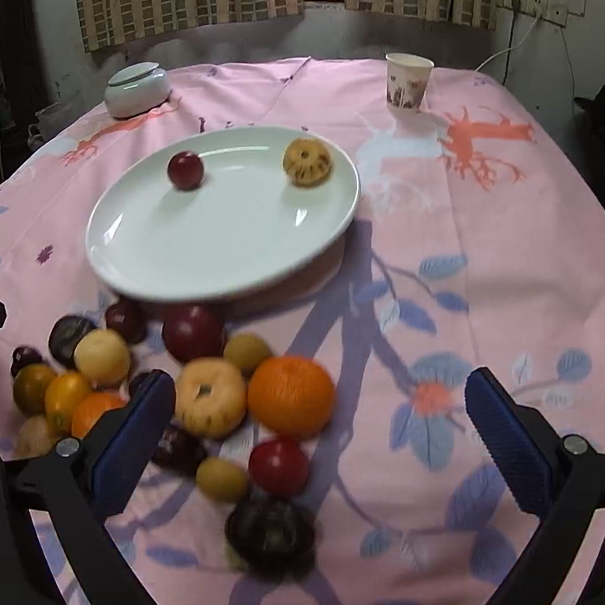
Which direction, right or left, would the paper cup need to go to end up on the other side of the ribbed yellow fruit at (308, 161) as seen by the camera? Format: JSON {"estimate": "left"}
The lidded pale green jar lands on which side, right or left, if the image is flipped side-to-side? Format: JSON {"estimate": "right"}
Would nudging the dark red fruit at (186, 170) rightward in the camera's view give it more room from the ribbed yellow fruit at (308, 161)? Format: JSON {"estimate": "no"}
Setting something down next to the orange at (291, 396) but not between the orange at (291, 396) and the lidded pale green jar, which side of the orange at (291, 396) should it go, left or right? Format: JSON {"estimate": "right"}
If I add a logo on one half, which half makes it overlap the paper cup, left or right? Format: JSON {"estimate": "right"}
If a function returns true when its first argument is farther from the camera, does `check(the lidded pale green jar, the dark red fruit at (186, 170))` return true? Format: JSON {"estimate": "yes"}
